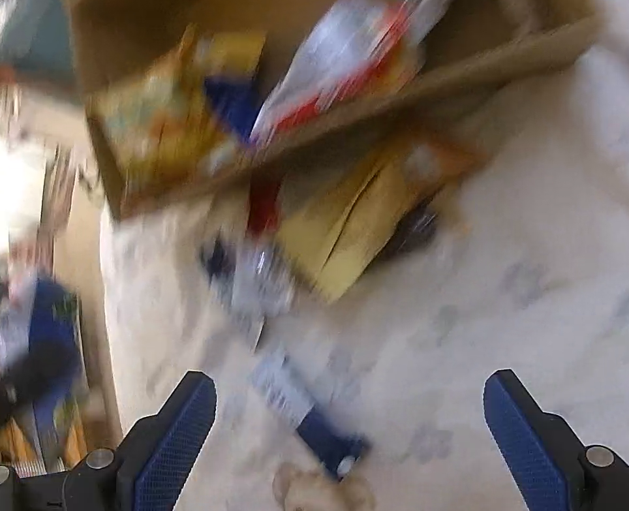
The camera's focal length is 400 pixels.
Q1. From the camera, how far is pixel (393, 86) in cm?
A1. 16.4

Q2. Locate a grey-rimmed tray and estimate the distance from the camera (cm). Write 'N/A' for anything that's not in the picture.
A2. N/A

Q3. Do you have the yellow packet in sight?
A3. Yes

